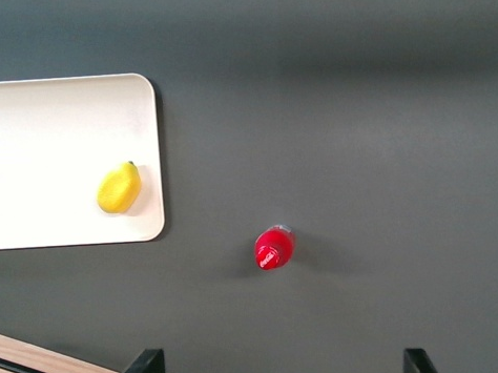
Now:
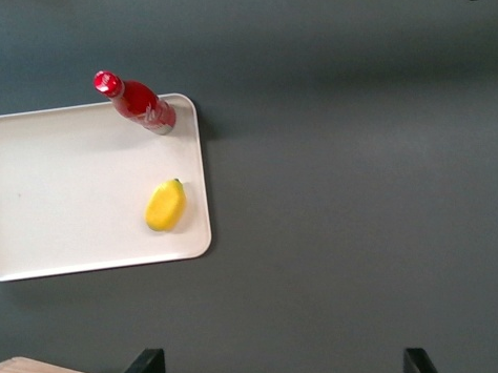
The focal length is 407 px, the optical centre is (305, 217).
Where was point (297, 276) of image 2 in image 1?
[248, 266]
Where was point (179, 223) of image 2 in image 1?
[132, 205]
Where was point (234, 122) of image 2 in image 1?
[193, 106]
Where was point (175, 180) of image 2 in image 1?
[130, 162]
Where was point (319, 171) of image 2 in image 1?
[276, 162]
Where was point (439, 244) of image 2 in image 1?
[392, 243]
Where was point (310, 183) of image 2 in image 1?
[266, 174]
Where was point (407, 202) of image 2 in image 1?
[362, 199]
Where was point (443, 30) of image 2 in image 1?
[415, 24]
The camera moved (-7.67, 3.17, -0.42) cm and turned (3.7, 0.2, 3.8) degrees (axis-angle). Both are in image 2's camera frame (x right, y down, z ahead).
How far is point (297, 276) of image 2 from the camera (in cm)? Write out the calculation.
In image 1: (248, 266)
Lens distortion: small
With the camera's turn undone = (248, 266) rotated by (-3.7, -0.2, -3.8) degrees = (250, 297)
Parallax in x = 250 - 297 = -47 px
Pixels from centre = 250 - 305 = -55 px
Depth = (focal length · move right - pixels from centre · move ahead) / parallax = (407 · (-7.67) - (-55) · (-0.42)) / (-47) = (-3121.69 - 23.1) / (-47) = -3144.79 / (-47) = 66.9 cm
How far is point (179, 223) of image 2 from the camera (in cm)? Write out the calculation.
In image 1: (132, 205)
Lens distortion: small
With the camera's turn undone = (132, 205) rotated by (-3.7, -0.2, -3.8) degrees = (131, 243)
Parallax in x = 131 - 179 = -48 px
Pixels from centre = 131 - 305 = -174 px
Depth = (focal length · move right - pixels from centre · move ahead) / parallax = (407 · (-7.67) - (-174) · (-0.42)) / (-48) = (-3121.69 - 73.08) / (-48) = -3194.77 / (-48) = 66.6 cm
